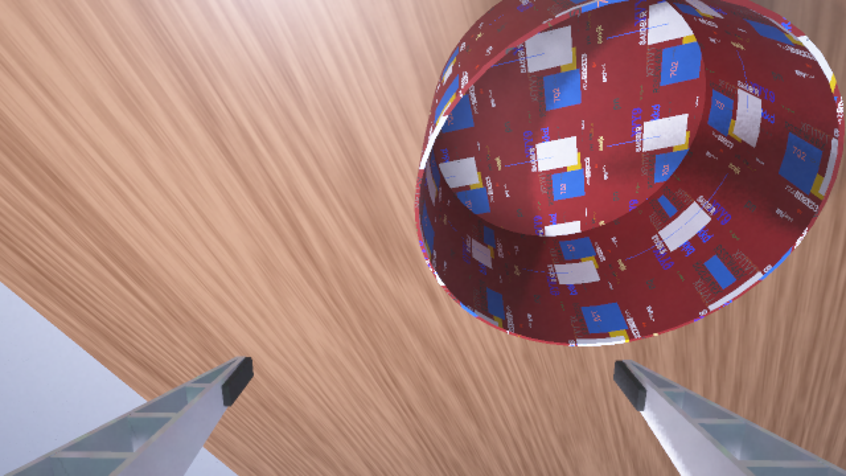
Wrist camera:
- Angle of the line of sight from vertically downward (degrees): 36
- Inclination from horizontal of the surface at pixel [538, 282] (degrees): 89
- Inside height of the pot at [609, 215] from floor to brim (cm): 12.0
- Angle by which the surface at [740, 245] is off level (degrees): 90
